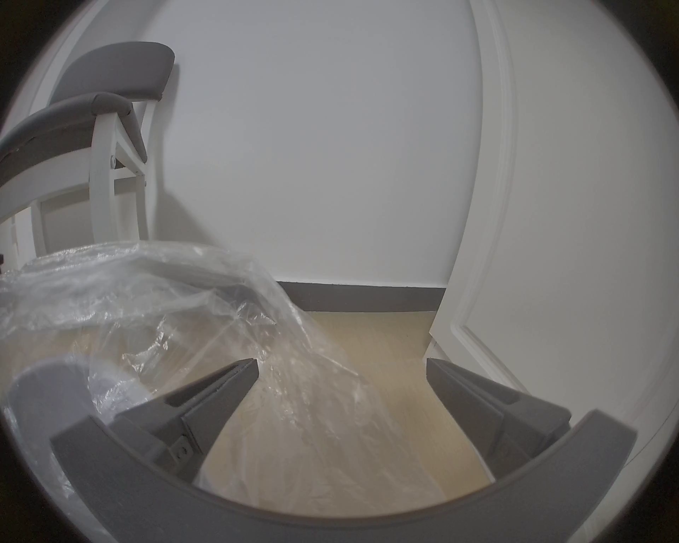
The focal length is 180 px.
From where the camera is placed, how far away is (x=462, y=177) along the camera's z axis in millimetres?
437

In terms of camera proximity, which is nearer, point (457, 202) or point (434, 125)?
point (434, 125)

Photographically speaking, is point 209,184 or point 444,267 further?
point 444,267

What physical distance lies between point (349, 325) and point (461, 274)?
31.9cm

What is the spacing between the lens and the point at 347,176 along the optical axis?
41.0 cm

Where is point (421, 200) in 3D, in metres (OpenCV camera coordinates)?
(0.222, -0.190, 0.454)

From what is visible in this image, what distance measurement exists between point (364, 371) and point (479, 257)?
0.307 m

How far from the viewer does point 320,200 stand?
42.4cm

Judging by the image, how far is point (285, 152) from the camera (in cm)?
36.9

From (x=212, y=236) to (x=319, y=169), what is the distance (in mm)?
327

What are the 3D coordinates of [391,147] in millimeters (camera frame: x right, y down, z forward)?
(128, -305, 392)

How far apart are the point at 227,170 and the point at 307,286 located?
1.204ft

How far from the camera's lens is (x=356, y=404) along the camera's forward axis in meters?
0.274

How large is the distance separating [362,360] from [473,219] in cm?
35.6

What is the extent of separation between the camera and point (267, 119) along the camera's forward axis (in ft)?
1.082

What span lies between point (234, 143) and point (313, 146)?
7.57 inches

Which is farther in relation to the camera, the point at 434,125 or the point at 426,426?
the point at 434,125

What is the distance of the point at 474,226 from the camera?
0.252 meters

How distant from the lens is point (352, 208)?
442mm

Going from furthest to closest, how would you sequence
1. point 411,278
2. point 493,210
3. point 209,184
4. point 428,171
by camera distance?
point 411,278 > point 428,171 > point 209,184 > point 493,210

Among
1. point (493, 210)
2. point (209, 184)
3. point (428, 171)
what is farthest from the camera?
point (428, 171)

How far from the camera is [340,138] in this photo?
372 mm

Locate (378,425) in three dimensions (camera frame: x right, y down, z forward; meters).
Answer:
(0.064, 0.259, 0.246)
